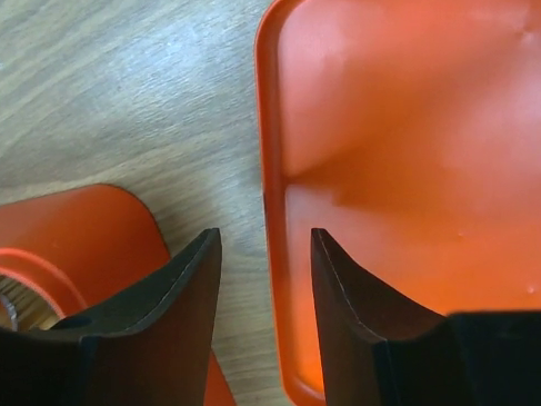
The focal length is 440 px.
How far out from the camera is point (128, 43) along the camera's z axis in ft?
0.52

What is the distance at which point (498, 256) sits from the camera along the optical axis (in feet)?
0.52

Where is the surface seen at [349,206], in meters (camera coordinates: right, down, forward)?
(0.030, 0.001, 0.165)

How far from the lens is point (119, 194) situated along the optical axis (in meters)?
0.18

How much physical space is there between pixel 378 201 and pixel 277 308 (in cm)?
6.4

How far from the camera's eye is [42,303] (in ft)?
0.61

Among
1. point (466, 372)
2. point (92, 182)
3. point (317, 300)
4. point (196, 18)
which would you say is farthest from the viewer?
point (92, 182)

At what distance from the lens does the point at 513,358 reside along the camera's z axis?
0.104 feet

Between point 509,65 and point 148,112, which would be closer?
point 509,65

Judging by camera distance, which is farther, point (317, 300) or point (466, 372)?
point (317, 300)

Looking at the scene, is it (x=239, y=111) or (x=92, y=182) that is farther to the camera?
(x=92, y=182)

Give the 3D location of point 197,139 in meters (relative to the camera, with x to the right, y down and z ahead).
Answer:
(-0.028, -0.025, 0.169)

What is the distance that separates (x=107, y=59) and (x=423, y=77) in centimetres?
11.5

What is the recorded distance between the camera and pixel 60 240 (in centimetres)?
15.1

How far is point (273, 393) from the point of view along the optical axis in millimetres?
219

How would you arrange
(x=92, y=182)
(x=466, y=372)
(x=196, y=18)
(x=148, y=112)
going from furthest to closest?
(x=92, y=182) > (x=148, y=112) > (x=196, y=18) > (x=466, y=372)

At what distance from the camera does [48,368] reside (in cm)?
4.7

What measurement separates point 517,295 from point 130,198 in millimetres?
158

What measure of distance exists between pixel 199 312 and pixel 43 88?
4.83 inches

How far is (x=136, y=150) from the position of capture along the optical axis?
0.582 feet

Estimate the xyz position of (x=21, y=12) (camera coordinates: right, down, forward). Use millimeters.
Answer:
(-95, -72, 163)

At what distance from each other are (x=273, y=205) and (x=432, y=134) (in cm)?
6.4

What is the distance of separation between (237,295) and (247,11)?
0.388 feet
